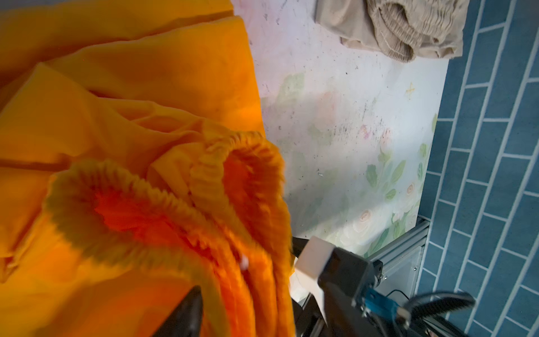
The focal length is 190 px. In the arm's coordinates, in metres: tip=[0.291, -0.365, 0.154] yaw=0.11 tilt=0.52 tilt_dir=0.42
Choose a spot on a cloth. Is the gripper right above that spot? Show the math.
Cloth: at (128, 54)
Spot straight below the gripper: (200, 193)
Gap right in the image ≈ -0.043 m
Gap up in the image ≈ 0.116 m
Image right, in the arm's axes = (cos(yaw), sin(yaw)) = (cos(0.11), sin(0.11)) = (0.994, 0.110)
Image up, in the arm's axes = (-sin(yaw), cos(yaw)) = (-0.110, 0.994)
Move = gap right × image right + gap up × image up = -0.043 × (0.994, 0.110) + 0.116 × (-0.110, 0.994) = (-0.056, 0.111) m
New position = tip + move = (0.291, -0.365) + (-0.056, 0.111) = (0.235, -0.254) m
Distance to move = √((-0.056)² + 0.111²) = 0.124 m
Lined up (within 0.02 m)? 0.124 ≥ 0.02, so no
